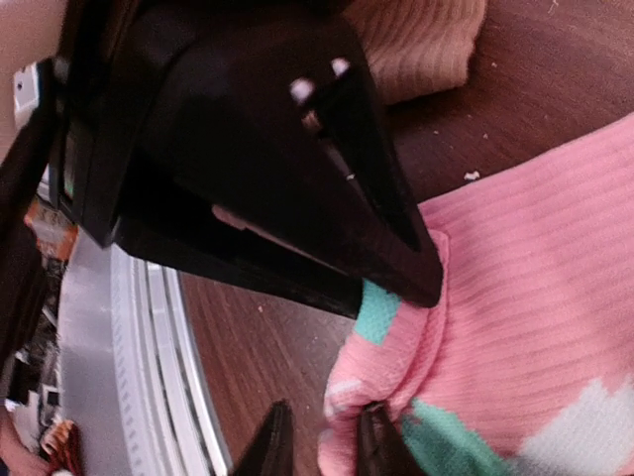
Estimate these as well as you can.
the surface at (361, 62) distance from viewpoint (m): 0.076
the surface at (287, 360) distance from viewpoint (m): 0.127
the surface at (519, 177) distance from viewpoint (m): 0.086
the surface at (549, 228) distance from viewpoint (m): 0.076
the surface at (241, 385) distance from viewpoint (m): 0.140
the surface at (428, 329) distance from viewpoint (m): 0.086
